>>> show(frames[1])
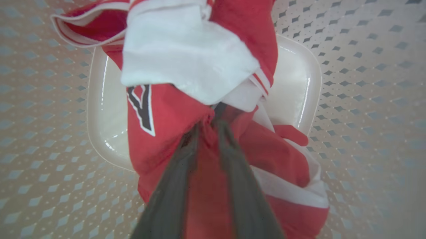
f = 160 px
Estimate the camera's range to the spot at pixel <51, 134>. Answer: 14.8 cm
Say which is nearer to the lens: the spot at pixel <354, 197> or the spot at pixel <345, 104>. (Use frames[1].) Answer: the spot at pixel <354, 197>
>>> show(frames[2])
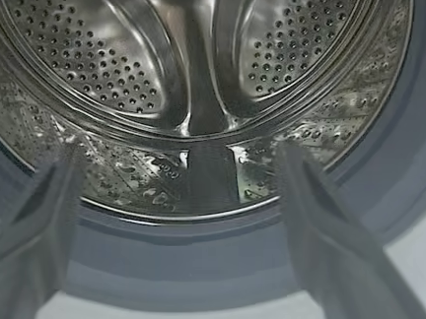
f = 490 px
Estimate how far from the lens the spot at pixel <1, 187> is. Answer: 33.1 cm
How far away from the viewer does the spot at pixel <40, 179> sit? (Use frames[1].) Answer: 13.2 cm
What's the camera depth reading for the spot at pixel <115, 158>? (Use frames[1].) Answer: 19.9 cm
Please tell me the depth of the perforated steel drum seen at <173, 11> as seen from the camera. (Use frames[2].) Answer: 62.2 cm
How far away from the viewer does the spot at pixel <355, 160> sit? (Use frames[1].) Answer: 13.1 cm
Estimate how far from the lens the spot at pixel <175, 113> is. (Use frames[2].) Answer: 71.3 cm
